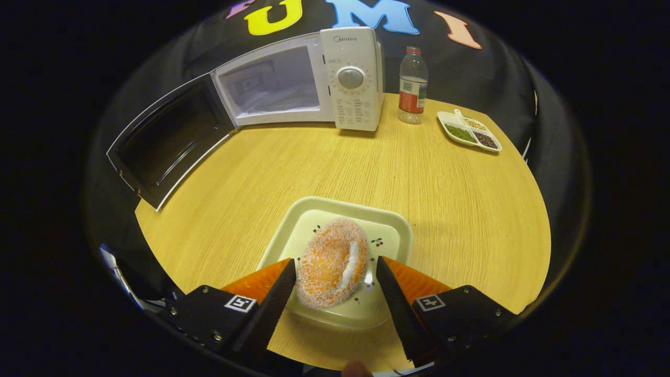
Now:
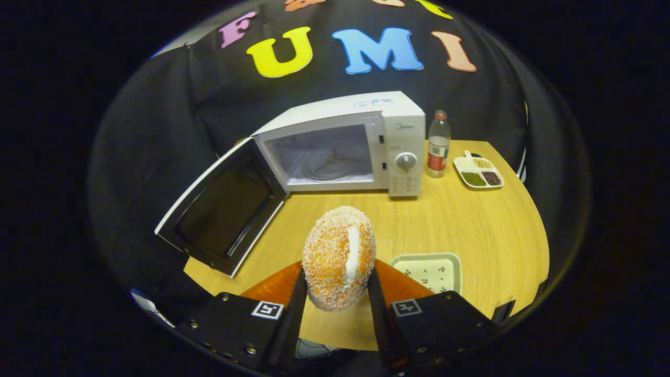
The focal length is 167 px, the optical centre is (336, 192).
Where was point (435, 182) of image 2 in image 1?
[406, 127]
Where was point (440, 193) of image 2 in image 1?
[409, 138]
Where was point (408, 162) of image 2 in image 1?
[352, 77]
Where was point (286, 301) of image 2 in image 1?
on the gripper
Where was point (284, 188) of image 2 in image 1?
[233, 121]
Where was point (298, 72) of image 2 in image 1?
[284, 29]
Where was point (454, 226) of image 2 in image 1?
[419, 177]
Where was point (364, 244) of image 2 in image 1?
moved
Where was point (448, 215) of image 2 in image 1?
[414, 163]
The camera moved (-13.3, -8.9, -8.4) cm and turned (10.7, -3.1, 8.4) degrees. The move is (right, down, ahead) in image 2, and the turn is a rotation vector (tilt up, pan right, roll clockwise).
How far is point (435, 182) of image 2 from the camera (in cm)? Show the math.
Same point in image 1: (406, 127)
Lens distortion: too large to triangulate
Depth by eye ≈ 40.9 cm
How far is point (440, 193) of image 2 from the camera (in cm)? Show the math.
Same point in image 1: (409, 138)
Lens distortion: too large to triangulate
Depth by eye ≈ 37.6 cm
